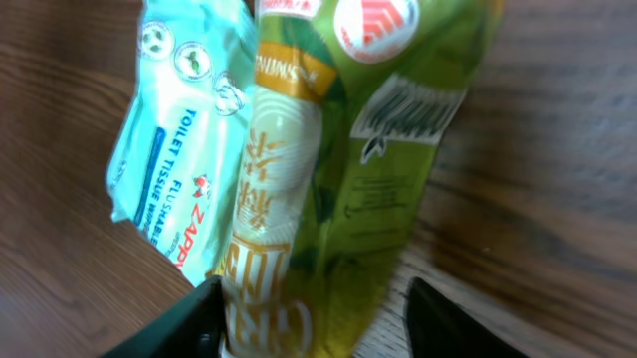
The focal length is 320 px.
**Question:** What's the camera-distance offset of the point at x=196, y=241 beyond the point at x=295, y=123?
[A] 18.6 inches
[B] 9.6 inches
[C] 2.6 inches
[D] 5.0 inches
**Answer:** C

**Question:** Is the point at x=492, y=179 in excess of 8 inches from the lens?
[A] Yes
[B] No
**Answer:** B

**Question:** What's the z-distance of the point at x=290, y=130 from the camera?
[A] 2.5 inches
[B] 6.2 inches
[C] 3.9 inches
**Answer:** A

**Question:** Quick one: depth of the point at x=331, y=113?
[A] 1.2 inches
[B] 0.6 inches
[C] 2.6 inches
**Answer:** C

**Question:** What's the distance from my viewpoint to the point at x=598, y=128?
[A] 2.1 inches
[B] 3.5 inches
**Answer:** B

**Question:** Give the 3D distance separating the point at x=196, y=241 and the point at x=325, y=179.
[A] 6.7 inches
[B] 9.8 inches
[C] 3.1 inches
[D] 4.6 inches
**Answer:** C

